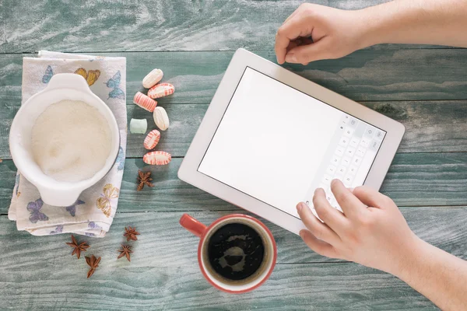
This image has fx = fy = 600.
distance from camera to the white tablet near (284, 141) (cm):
78
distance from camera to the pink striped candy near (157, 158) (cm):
79
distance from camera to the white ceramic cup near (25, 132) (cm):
74
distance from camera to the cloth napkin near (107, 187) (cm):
78
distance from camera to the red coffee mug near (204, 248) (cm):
73
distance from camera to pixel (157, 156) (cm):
79
